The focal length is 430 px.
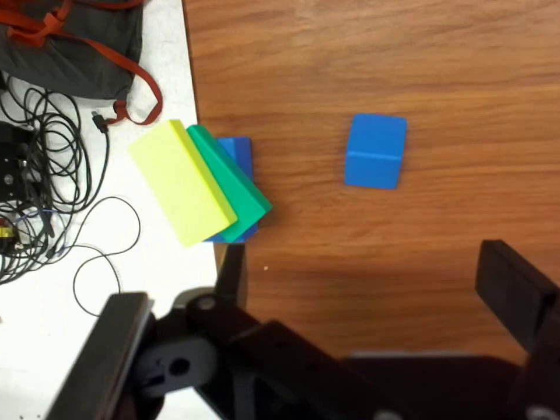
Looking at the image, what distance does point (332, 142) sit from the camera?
10.28 inches

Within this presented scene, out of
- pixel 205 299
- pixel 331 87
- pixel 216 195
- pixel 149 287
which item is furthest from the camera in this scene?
pixel 149 287

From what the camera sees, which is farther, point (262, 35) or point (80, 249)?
point (80, 249)

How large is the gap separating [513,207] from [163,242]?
3.528 feet

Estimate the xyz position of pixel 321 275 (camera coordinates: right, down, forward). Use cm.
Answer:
(2.7, 4.3, 28.2)

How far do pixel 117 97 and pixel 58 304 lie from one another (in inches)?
27.70

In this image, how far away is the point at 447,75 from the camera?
0.769 feet

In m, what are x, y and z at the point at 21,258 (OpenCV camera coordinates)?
(-0.795, 0.149, 1.341)

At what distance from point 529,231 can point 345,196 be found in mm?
107

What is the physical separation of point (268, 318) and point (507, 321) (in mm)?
185

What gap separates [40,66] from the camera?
962mm

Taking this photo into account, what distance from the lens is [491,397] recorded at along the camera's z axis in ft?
0.271

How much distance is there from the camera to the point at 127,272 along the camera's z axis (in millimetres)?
1267

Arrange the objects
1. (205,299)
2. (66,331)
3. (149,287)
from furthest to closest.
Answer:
(66,331)
(149,287)
(205,299)

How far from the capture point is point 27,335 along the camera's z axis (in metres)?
1.441

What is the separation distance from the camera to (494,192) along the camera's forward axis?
0.793 feet

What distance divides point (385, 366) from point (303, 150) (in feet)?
0.620

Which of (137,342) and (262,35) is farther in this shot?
(262,35)

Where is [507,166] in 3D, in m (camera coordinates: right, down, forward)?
(0.128, -0.024, 0.237)

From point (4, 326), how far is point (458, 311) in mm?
1613

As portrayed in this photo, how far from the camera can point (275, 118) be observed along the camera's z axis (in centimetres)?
26.7

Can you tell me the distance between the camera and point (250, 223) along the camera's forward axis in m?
0.230

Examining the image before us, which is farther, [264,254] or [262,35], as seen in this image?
[264,254]
